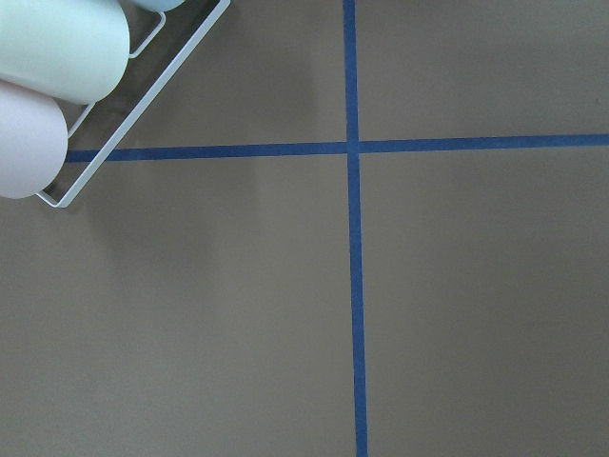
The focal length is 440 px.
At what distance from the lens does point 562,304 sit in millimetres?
374

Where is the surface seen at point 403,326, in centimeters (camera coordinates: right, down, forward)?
(8.4, 8.1, 37.6)

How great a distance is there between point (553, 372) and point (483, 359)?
60 mm

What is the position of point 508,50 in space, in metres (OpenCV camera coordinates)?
(0.171, -0.151, 0.370)

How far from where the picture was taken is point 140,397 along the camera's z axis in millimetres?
380

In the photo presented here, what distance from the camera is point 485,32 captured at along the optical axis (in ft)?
1.215

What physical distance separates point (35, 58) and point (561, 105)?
1.267ft

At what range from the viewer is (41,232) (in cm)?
37.8

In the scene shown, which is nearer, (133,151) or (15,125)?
(15,125)

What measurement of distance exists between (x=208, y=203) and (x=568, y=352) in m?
0.331

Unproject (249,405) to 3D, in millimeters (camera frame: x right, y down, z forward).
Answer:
(-47, 149, 379)

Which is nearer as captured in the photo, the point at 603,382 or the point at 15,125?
the point at 15,125

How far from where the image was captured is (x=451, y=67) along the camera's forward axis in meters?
0.371

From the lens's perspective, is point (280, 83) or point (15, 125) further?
point (280, 83)

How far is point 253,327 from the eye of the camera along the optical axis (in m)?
0.378

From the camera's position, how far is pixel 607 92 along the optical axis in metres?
0.370

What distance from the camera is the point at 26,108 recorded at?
26.0cm

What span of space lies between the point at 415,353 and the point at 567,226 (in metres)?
0.167

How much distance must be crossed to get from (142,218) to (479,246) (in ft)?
0.939

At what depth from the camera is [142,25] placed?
14.53 inches

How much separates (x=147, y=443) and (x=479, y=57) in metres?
0.432
